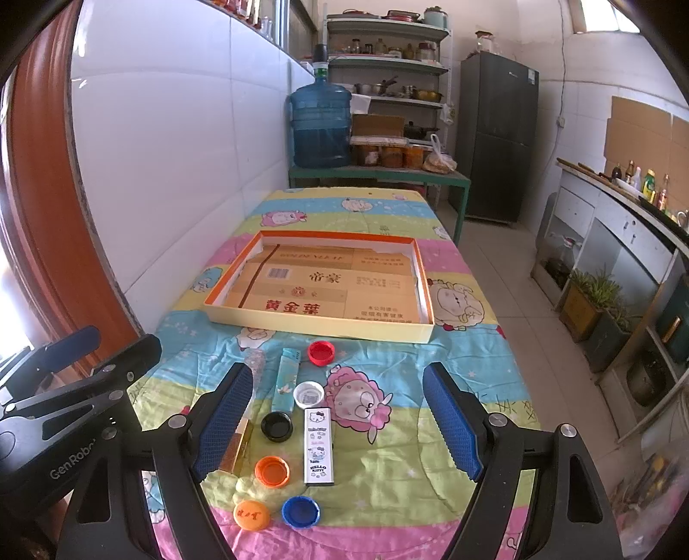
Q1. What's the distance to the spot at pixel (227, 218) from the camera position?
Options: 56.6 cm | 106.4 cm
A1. 56.6 cm

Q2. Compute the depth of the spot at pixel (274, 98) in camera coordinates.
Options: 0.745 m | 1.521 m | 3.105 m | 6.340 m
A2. 0.745 m

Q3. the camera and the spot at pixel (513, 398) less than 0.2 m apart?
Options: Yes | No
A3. No

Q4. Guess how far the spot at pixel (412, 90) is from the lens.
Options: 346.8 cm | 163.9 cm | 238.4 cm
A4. 163.9 cm

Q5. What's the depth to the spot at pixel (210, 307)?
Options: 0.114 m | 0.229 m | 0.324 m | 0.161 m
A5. 0.324 m

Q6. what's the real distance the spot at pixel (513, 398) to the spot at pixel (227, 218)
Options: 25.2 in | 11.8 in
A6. 25.2 in

